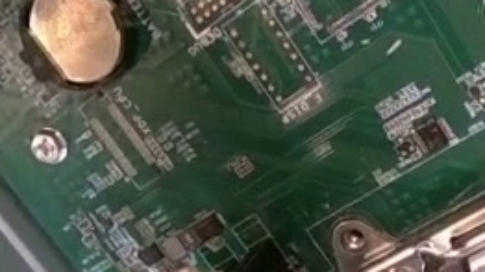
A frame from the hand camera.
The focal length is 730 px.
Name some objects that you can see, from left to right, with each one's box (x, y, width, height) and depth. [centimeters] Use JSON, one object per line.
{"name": "metal screw", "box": [30, 128, 38, 37], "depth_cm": 15.9}
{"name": "metal screw", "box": [341, 228, 26, 24], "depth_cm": 15.6}

